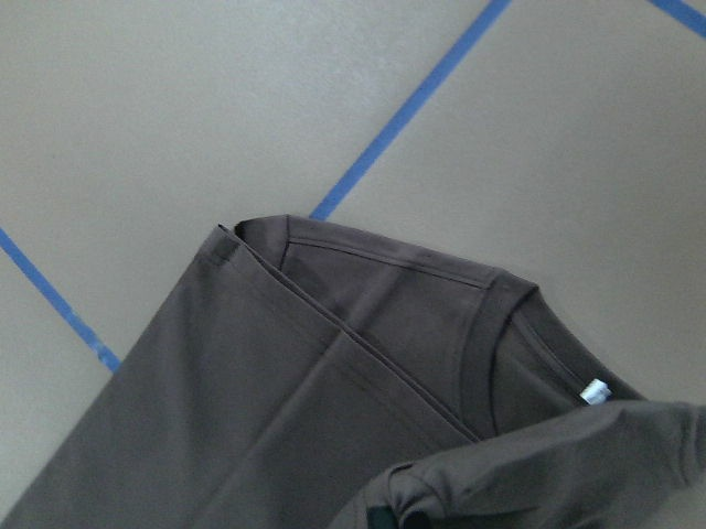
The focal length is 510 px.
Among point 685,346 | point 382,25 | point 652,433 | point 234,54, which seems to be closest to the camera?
point 652,433

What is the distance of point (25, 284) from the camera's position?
370 mm

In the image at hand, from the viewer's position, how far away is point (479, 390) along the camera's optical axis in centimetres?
29.2

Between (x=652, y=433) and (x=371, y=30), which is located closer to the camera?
(x=652, y=433)

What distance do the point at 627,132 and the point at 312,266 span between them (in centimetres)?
19.7

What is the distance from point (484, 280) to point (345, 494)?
152 mm

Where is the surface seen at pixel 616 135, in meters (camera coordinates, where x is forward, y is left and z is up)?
(0.288, -0.148, 0.072)

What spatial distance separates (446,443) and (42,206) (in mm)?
326

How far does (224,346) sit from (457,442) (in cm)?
15.5

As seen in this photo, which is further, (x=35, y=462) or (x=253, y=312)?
(x=35, y=462)

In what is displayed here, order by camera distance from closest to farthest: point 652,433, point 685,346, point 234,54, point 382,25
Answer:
point 652,433
point 685,346
point 382,25
point 234,54

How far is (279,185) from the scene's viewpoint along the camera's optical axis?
12.99 inches

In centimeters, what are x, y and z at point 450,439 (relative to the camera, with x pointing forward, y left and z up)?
(29.3, -5.5, -10.1)

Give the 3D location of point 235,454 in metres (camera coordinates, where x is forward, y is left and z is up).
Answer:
(0.322, 0.075, -0.121)

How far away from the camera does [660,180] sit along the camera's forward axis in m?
0.281

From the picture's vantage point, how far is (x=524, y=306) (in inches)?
11.48

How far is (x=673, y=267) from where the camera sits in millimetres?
276

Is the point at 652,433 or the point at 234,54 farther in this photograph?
the point at 234,54

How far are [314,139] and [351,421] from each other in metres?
0.178

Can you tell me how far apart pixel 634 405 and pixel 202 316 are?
0.833 ft

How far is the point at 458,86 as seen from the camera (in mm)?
310

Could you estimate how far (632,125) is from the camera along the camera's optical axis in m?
0.286

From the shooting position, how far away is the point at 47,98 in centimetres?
37.8
